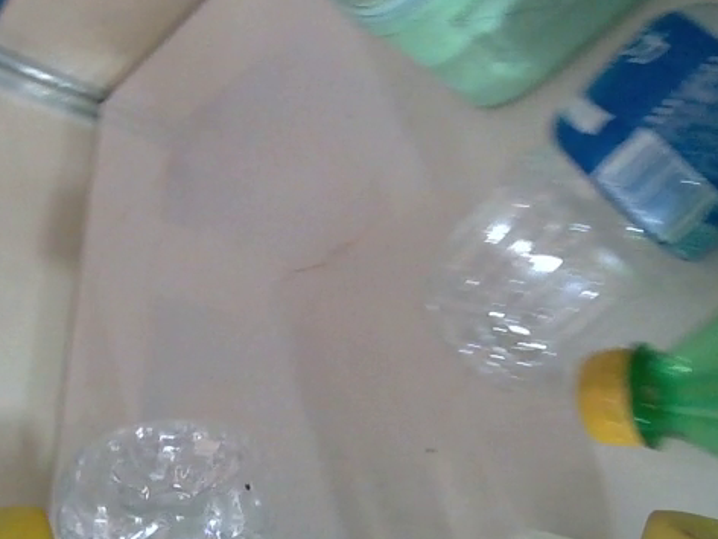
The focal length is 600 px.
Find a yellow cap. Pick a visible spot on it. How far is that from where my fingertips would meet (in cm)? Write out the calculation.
Where the fingertips would meet: pixel (346, 538), depth: about 9.4 cm
Yellow cap: pixel (603, 384), depth: about 17.8 cm
Ahead = object depth - fingertip depth = 17.8 - 9.4 = 8.4 cm
Right of the fingertips: about 7.8 cm
Down from the fingertips: about -1.6 cm
Distance = sqrt(ahead^2 + right^2 + down^2) = sqrt(8.4^2 + 7.8^2 + (-1.6)^2) = 11.6 cm
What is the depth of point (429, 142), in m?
0.309
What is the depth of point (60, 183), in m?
0.755
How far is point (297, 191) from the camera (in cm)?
39.0
